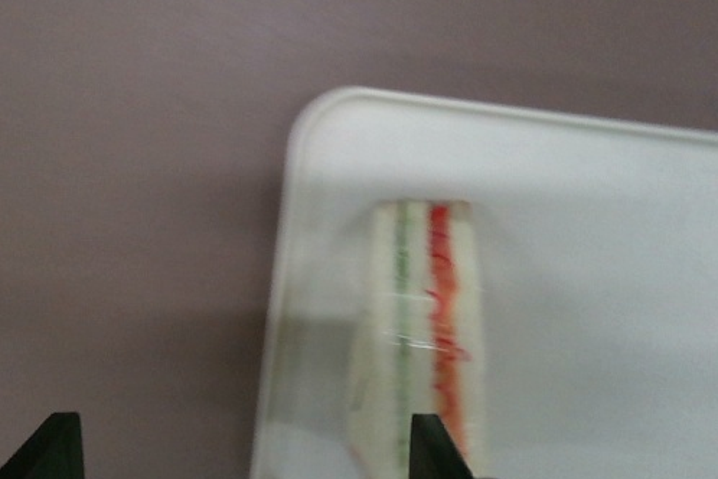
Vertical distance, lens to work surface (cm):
29.9
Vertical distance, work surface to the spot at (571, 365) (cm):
0.0
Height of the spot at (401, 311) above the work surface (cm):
5.0
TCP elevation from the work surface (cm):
15.4
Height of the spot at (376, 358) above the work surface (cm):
6.7
